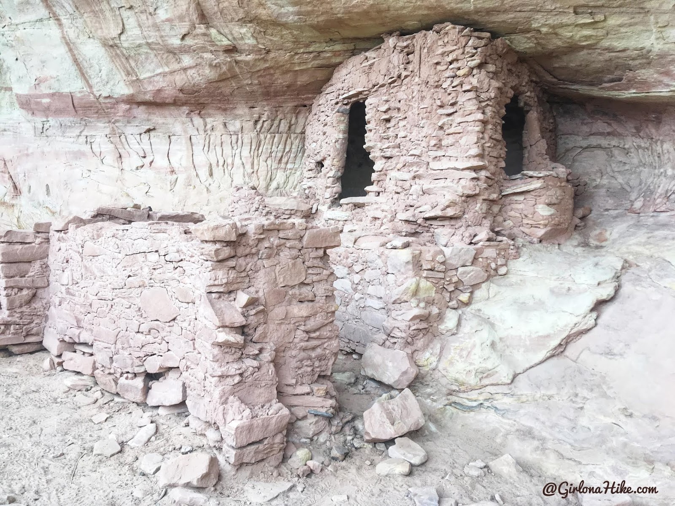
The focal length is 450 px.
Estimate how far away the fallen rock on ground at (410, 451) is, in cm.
321.7
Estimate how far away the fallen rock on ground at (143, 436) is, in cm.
315.4
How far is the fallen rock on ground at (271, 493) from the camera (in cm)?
276.8
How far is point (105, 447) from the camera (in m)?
3.039
